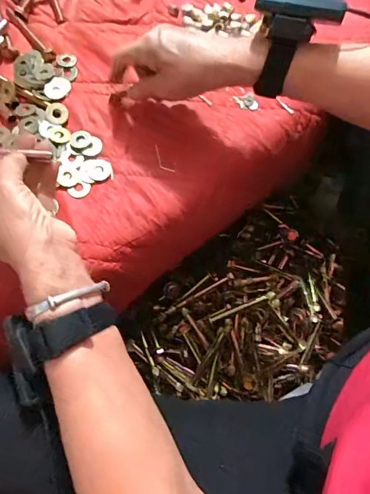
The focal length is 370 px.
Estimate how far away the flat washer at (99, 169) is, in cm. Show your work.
Edges: (84, 170), (112, 170)
Physical size ≈ 3.0 cm
Size in the image = 112 − 84 = 28 px
Distance from the camera = focal length × physical size / size in the image = 370 × 3.0 / 28 = 39.6 cm
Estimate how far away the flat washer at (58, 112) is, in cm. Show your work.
Edges: (45, 114), (68, 114)
Physical size ≈ 2.7 cm
Size in the image = 68 − 45 = 23 px
Distance from the camera = focal length × physical size / size in the image = 370 × 2.7 / 23 = 43.4 cm
